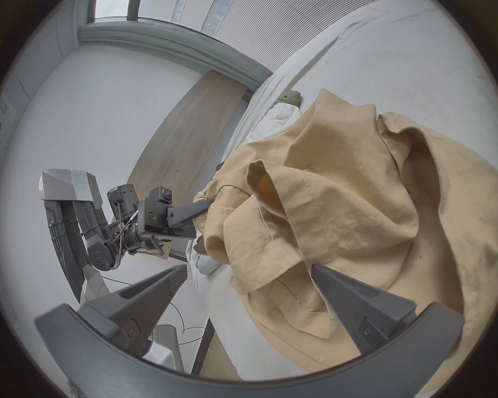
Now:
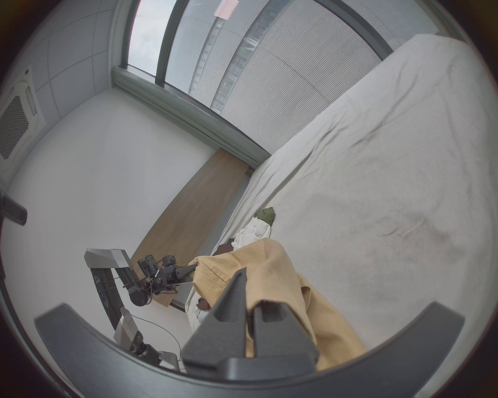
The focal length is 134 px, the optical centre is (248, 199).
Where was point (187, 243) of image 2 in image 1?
[180, 178]
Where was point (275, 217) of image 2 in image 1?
[302, 99]
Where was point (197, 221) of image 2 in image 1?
[189, 150]
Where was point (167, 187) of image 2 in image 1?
[150, 119]
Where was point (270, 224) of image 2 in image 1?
[297, 105]
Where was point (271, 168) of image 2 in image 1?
[278, 76]
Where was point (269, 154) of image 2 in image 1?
[272, 71]
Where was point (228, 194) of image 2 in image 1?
[225, 118]
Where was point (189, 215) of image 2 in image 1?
[179, 144]
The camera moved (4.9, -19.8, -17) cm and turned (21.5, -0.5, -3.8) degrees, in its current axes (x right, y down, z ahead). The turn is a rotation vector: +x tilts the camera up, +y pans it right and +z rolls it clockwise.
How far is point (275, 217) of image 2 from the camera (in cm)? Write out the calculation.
Same point in image 1: (302, 99)
Lens distortion: too large to triangulate
Depth by eye ≈ 52.3 cm
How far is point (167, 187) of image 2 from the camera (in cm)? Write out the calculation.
Same point in image 1: (150, 119)
Lens distortion: too large to triangulate
Depth by eye ≈ 105.5 cm
